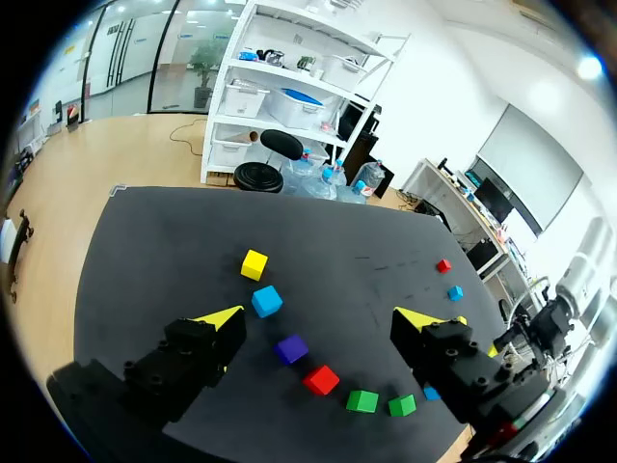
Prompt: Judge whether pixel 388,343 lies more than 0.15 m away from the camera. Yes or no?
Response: Yes

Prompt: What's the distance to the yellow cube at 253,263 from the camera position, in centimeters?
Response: Close to 28 cm.

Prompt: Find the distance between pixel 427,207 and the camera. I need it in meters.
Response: Pixel 427,207 sits about 2.38 m away.

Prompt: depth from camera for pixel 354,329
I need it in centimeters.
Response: Depth: 30 cm.

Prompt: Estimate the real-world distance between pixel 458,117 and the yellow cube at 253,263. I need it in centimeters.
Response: About 305 cm, straight-line.

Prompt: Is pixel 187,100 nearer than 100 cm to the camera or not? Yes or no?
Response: No

